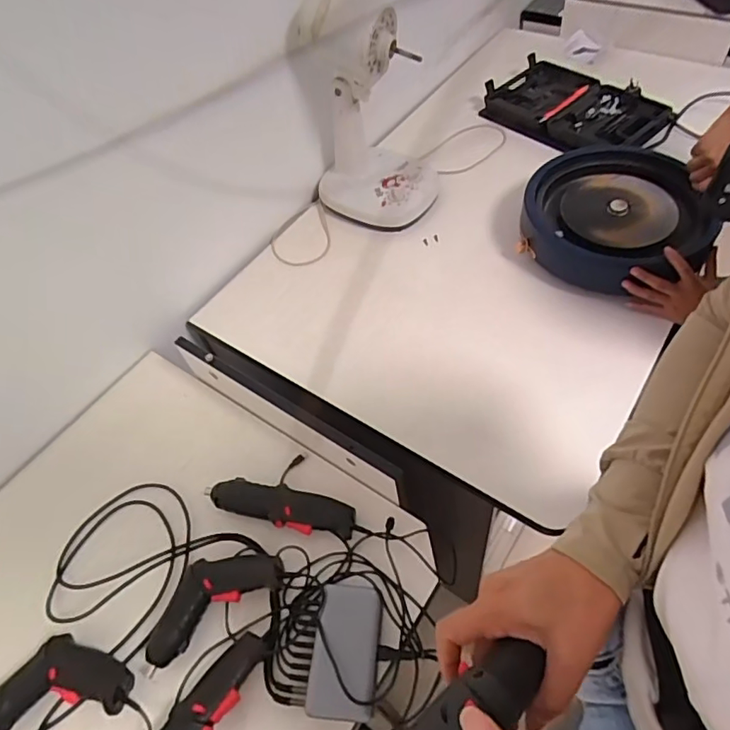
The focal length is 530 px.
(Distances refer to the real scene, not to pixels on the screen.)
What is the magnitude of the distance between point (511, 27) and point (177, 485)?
153.1 cm

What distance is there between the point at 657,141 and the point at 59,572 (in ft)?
4.46

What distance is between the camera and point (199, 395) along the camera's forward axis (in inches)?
34.31

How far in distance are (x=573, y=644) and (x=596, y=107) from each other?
3.850 feet

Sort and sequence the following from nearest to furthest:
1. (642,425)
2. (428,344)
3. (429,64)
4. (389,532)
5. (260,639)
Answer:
(642,425), (260,639), (389,532), (428,344), (429,64)

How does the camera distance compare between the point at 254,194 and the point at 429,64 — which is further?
the point at 429,64

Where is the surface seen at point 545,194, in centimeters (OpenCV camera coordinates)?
(33.0, -31.2, 94.6)

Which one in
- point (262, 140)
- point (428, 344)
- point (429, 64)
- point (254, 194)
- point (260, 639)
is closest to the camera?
point (260, 639)

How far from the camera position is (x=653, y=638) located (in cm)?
35.1

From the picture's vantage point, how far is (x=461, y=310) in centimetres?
88.6

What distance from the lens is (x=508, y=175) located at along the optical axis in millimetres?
1087

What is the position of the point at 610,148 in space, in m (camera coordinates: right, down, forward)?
(0.461, -0.408, 0.968)

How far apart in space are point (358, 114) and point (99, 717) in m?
0.99

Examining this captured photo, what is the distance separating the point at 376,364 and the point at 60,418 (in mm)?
577

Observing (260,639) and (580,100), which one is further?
(580,100)

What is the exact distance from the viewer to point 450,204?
1.04 metres

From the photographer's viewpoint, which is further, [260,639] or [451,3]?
[451,3]

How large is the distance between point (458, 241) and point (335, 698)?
29.03 inches

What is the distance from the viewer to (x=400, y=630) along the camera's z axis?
24.35 inches

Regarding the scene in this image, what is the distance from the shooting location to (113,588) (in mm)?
646

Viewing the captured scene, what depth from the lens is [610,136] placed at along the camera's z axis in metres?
1.05

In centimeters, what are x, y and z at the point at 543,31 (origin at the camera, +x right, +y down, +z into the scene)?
(53.2, -99.2, 152.8)

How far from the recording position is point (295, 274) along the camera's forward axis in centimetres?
99.4
